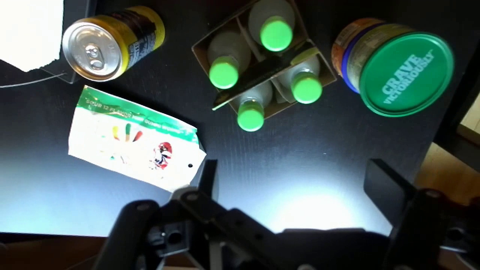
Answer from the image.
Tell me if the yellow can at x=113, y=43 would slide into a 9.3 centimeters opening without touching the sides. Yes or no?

yes

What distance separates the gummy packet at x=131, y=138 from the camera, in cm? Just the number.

44.9

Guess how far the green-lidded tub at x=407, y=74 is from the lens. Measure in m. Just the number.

0.278

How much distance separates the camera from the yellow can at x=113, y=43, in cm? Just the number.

25.4

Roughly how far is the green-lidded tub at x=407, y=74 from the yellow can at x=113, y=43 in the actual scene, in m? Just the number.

0.287

